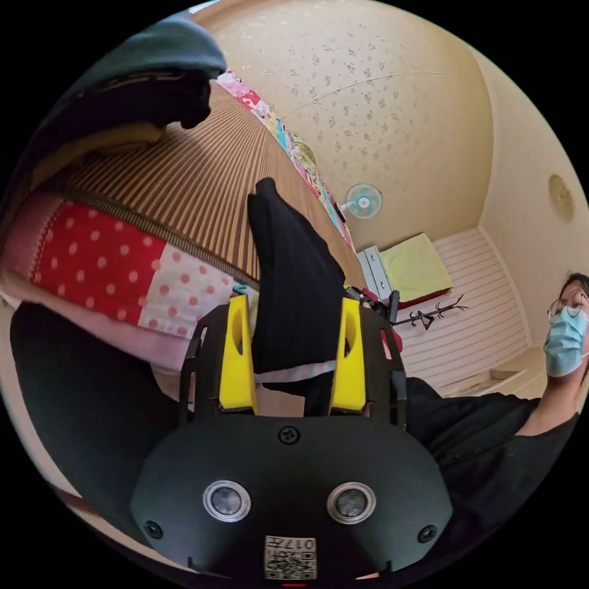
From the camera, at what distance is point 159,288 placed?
0.493ft

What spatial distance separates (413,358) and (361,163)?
334.6 cm

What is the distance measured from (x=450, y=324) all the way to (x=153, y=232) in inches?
153.82

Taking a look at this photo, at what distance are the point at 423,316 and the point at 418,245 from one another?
4.564ft

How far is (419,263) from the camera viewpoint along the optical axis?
9.089 feet

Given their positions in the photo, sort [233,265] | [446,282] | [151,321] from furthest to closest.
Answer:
[446,282] → [233,265] → [151,321]

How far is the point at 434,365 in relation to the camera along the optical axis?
2.51m

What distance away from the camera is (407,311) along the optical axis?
2974mm

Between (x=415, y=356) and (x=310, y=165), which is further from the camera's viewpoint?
(x=415, y=356)

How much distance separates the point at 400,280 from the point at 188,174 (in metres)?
3.42

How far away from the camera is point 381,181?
1.96 meters

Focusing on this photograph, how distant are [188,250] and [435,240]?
178.86 inches

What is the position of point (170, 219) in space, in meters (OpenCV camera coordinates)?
(-0.154, -0.097, 0.161)

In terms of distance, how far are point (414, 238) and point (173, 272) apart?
12.866 ft

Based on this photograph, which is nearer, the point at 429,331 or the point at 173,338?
the point at 173,338

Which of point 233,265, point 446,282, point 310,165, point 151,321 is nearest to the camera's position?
point 151,321

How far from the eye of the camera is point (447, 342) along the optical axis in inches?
97.09

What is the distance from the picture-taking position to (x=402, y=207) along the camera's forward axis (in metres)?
2.37

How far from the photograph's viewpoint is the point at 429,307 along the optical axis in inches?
107.91

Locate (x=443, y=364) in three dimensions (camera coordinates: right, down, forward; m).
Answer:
(2.731, 1.185, 2.411)

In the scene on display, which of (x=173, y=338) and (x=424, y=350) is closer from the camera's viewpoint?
(x=173, y=338)

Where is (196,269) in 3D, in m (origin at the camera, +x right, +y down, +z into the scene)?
(-0.123, -0.038, 0.186)

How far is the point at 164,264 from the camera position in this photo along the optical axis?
0.15 m
